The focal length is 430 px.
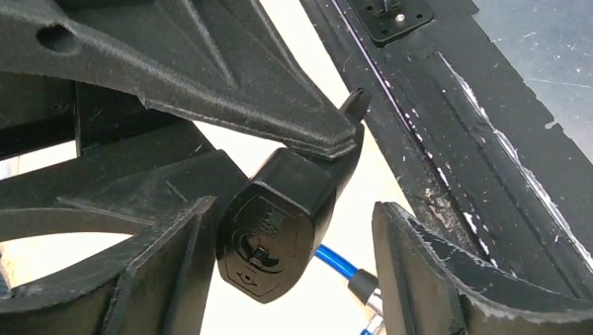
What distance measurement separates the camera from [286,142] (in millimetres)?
124

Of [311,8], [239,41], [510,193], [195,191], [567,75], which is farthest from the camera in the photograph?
[311,8]

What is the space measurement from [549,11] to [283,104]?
403 mm

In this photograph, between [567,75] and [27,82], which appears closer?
[27,82]

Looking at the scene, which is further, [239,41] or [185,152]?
[185,152]

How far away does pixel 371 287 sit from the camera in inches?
13.33

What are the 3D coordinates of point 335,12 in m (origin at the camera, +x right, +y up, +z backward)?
(0.046, 0.181, -0.486)

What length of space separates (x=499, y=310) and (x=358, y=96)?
0.11 m

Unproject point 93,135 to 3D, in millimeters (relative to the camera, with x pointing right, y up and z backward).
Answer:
(-78, 12, -166)

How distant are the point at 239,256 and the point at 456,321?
8.2cm

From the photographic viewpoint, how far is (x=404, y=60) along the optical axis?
43.0 cm

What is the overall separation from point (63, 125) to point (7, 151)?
0.02 meters

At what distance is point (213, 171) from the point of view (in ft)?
0.58

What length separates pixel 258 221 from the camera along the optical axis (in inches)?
4.81

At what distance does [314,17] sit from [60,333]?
48.3 cm

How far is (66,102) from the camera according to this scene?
15.2 cm

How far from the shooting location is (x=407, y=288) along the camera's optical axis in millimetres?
95

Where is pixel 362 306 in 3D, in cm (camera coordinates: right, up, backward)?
(5.3, -11.2, -34.8)

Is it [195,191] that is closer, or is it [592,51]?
[195,191]

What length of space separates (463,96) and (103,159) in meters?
0.33

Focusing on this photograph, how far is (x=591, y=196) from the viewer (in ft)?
1.07

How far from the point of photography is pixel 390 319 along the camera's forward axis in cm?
11.5

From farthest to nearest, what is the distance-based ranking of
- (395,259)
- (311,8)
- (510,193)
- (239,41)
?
(311,8), (510,193), (239,41), (395,259)
